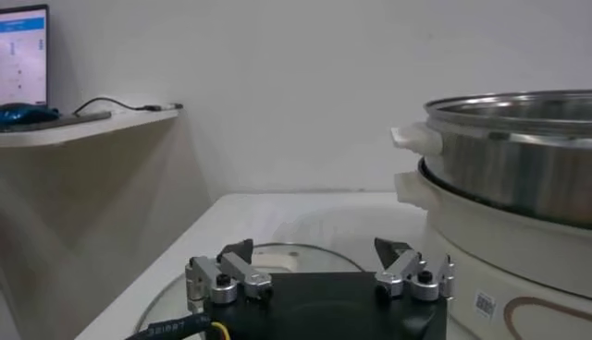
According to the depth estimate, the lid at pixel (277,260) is 0.33 metres from the camera.
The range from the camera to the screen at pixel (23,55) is 0.70 metres.
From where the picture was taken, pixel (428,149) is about 0.30 metres away.
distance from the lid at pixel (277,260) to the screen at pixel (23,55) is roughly 0.81 metres
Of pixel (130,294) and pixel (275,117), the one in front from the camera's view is pixel (130,294).
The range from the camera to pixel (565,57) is 0.56 metres.
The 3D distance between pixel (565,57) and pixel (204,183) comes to 0.80 metres.
